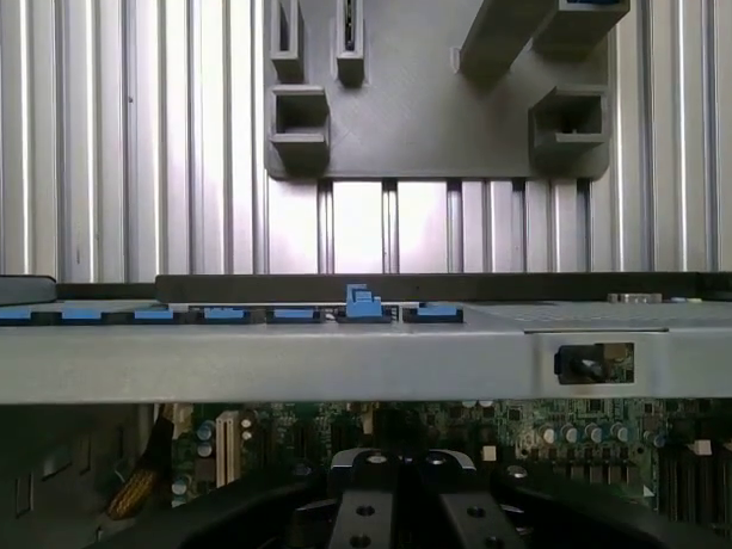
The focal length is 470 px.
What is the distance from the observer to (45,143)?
28.0 centimetres

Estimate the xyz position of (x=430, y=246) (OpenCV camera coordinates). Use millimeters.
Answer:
(39, -17, 283)

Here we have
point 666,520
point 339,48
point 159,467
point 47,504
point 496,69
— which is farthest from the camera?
point 496,69

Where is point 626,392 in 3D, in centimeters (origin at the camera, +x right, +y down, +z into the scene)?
(6.3, 2.9, 11.4)

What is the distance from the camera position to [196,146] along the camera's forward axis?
0.28 metres

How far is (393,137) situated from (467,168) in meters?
0.05

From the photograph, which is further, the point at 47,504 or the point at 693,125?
the point at 693,125

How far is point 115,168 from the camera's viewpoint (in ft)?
0.92

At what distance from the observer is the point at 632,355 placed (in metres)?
0.11

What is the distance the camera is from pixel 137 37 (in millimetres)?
283

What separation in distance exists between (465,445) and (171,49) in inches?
11.36

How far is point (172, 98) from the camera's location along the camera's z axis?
0.28 meters

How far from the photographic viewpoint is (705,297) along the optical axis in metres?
0.26

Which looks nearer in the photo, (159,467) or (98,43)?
(159,467)

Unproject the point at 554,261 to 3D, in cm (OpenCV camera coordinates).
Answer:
(11.4, -0.7, 28.4)

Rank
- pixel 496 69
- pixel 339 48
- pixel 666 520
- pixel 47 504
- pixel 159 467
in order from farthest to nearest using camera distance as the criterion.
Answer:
pixel 496 69 > pixel 339 48 > pixel 159 467 > pixel 47 504 > pixel 666 520

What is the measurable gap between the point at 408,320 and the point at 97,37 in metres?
0.28

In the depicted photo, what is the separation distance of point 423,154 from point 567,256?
10.6cm

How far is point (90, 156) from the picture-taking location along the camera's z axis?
28.1cm

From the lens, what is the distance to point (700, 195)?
287mm

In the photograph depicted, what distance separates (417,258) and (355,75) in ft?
0.37

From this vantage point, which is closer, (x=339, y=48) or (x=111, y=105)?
(x=339, y=48)

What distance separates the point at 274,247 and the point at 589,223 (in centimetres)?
19.1
